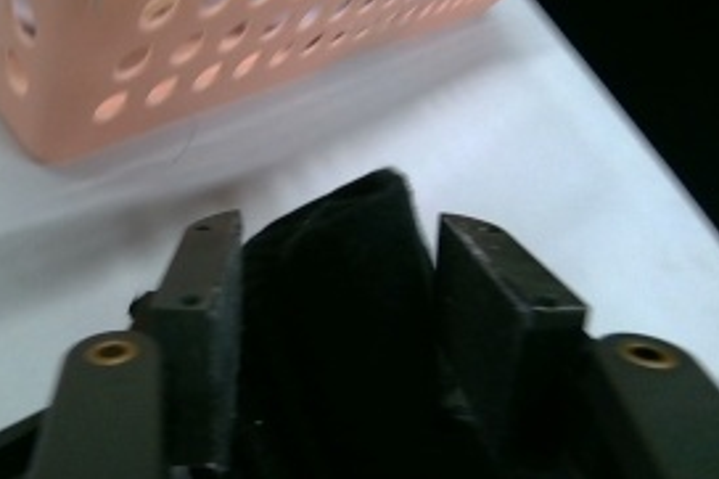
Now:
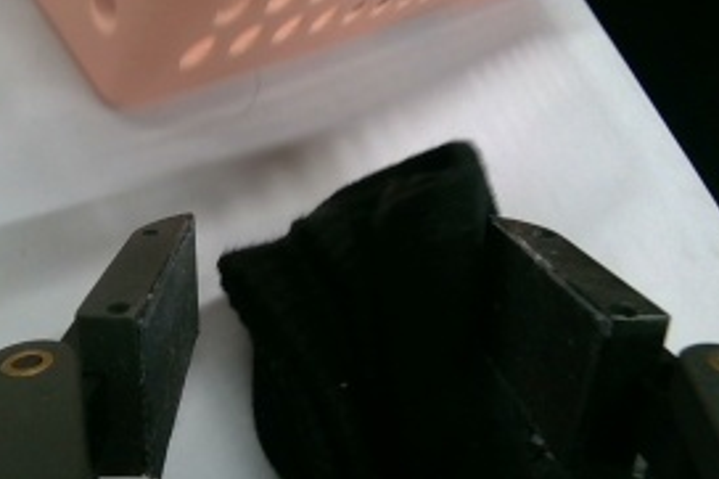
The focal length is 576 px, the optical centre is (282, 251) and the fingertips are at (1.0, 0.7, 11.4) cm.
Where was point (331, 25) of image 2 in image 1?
[258, 69]
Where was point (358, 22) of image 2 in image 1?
[288, 64]
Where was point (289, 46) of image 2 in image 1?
[217, 92]
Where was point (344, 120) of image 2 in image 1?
[284, 156]
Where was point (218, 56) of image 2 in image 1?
[134, 108]
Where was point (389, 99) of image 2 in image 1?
[334, 133]
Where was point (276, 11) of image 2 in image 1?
[183, 63]
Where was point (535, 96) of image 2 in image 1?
[494, 120]
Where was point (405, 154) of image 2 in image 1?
[340, 184]
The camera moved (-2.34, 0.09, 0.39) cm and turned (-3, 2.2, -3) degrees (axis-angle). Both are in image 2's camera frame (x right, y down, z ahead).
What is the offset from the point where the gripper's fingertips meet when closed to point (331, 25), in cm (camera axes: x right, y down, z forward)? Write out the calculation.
Match in image 1: (258, 69)
Lens distortion: small
With the camera's turn undone = (258, 69) rotated by (3, -2.2, 3) degrees = (246, 33)
Shift in x = 246 - 331 = -85 px
Pixels from centre = 246 - 282 = -36 px
Depth = (focal length * move right - pixels from centre * move ahead) / shift = (576 * (-2.34) - (-36) * 0.39) / (-85) = (-1347.84 - (-14.04)) / (-85) = -1333.8 / (-85) = 15.7 cm
Right of the camera = (x - centre x) * depth / focal length = (331 - 282) * 15.7 / 576 = 1.3 cm
Down from the camera = (y - centre y) * depth / focal length = (25 - 251) * 15.7 / 576 = -6.2 cm
Offset = (right, down, depth) - fingertips = (1.3, -6.2, 15.7) - (1.0, 0.7, 11.4) = (0.3, -6.9, 4.3) cm
If I closed now, would that point be between the fingertips? no
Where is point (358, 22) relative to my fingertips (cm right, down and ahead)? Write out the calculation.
Match in image 1: (288, 64)
Lens distortion: small
With the camera's turn undone = (288, 64) rotated by (3, -2.2, 3) degrees = (277, 30)
Shift in x = 277 - 358 = -81 px
Pixels from centre = 277 - 282 = -5 px
Depth = (focal length * move right - pixels from centre * move ahead) / shift = (576 * (-2.34) - (-5) * 0.39) / (-81) = (-1347.84 - (-1.95)) / (-81) = -1345.89 / (-81) = 16.6 cm
Right of the camera = (x - centre x) * depth / focal length = (358 - 282) * 16.6 / 576 = 2.2 cm
Down from the camera = (y - centre y) * depth / focal length = (22 - 251) * 16.6 / 576 = -6.6 cm
Offset = (right, down, depth) - fingertips = (2.2, -6.6, 16.6) - (1.0, 0.7, 11.4) = (1.2, -7.3, 5.2) cm
If I closed now, would that point be between the fingertips? no
